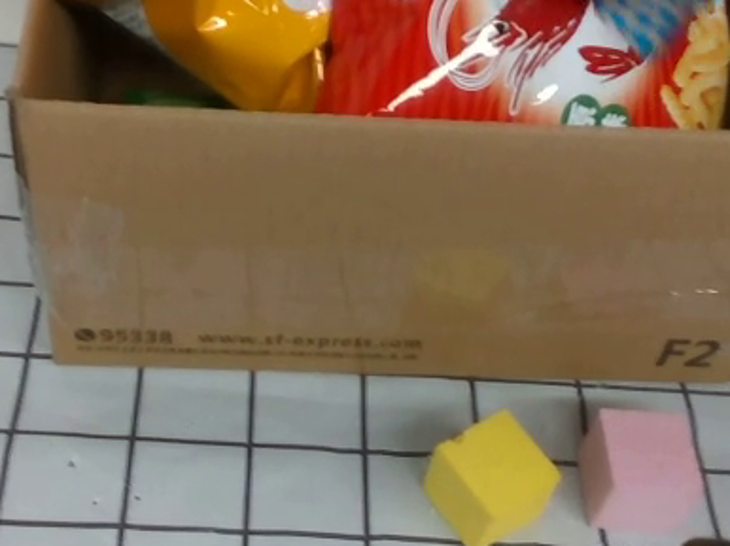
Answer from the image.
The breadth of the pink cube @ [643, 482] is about 5 centimetres.
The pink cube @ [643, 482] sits 44 centimetres from the camera.
